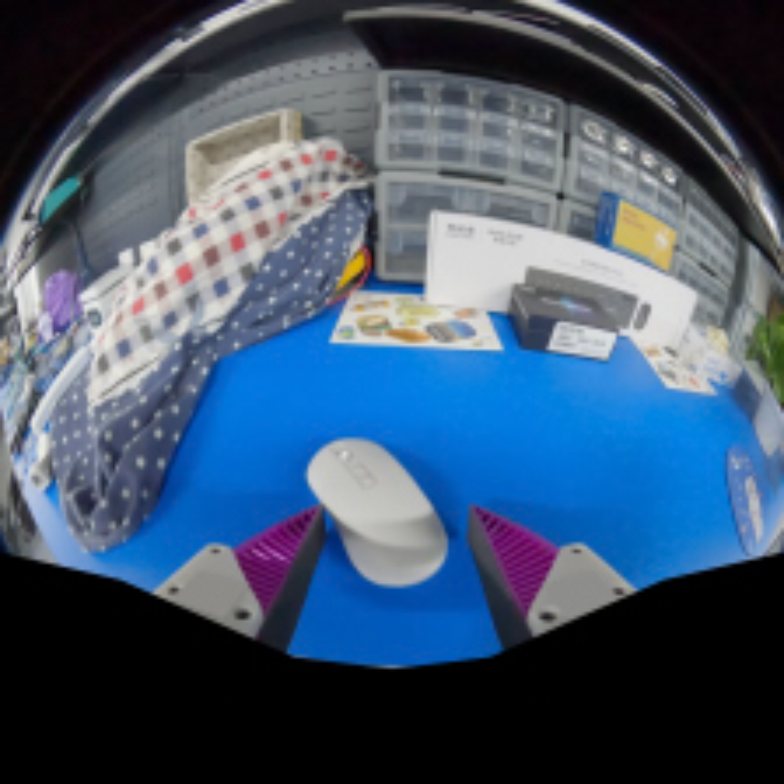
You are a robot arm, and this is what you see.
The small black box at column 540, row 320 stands 5 cm high.
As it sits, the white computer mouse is 3 cm tall.
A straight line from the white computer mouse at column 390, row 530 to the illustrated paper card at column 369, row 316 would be 30 cm long.
